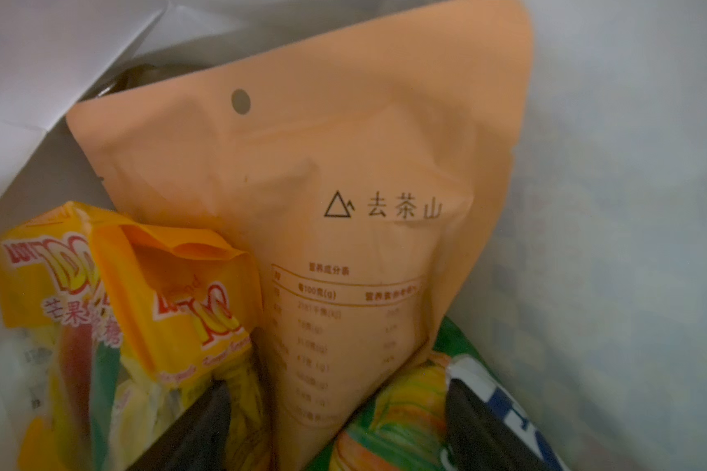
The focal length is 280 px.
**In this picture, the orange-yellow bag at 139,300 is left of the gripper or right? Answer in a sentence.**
Aligning the TCP with the orange-yellow bag at 139,300 requires a shift to the left.

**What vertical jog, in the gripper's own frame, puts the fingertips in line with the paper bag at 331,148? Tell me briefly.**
It's 71 mm up in the gripper's frame.

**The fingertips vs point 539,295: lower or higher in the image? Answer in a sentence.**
In the image, the fingertips appear lower than point 539,295.

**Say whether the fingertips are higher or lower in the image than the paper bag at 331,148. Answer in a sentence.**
In the image, the fingertips appear lower than the paper bag at 331,148.

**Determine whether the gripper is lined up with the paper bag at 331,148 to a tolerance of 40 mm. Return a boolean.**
false

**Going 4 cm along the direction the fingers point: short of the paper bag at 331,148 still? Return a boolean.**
false

